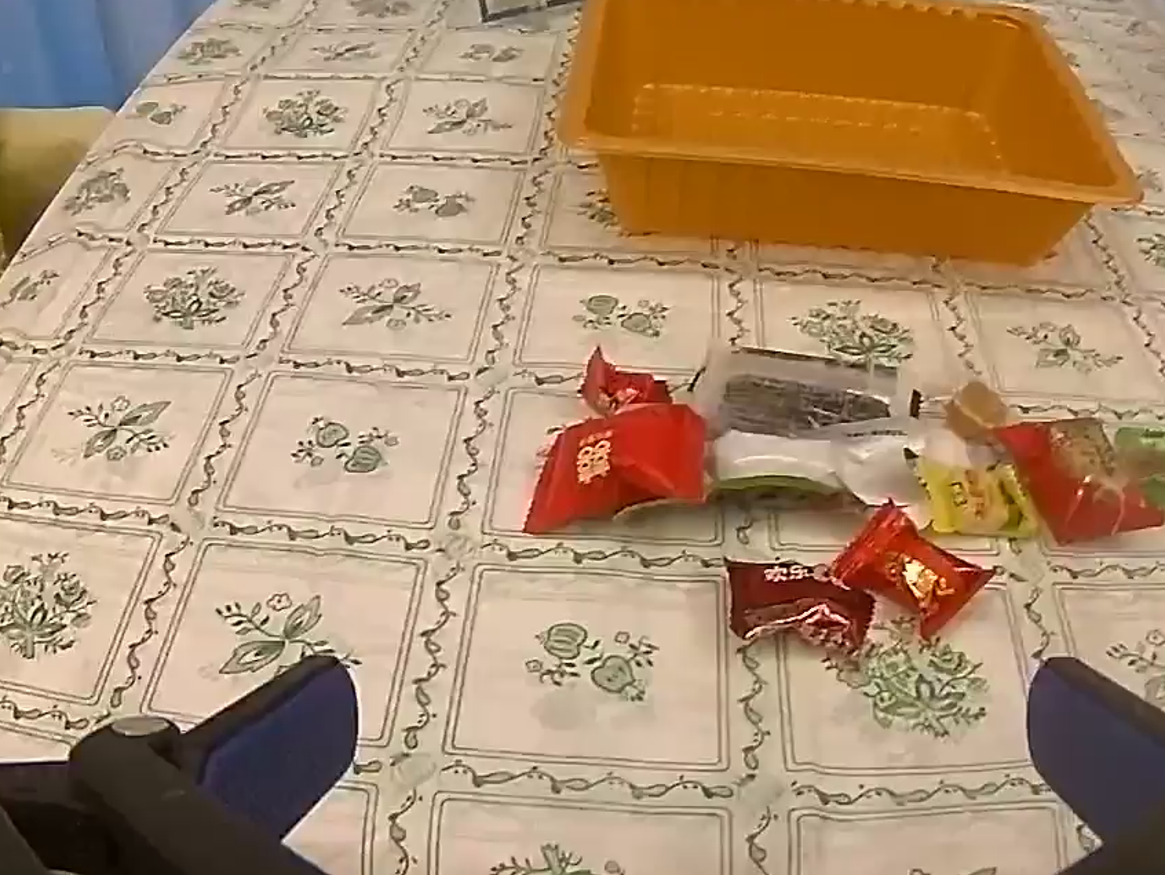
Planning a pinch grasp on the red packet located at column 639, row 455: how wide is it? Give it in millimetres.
32 mm

